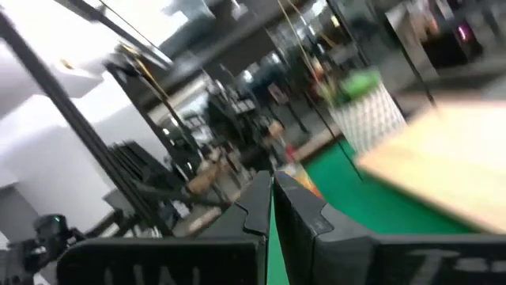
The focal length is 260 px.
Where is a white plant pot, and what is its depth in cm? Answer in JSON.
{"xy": [369, 119], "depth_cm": 53.9}
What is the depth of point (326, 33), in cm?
432.3
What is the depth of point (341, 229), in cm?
6.2
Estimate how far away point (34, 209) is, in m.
3.245
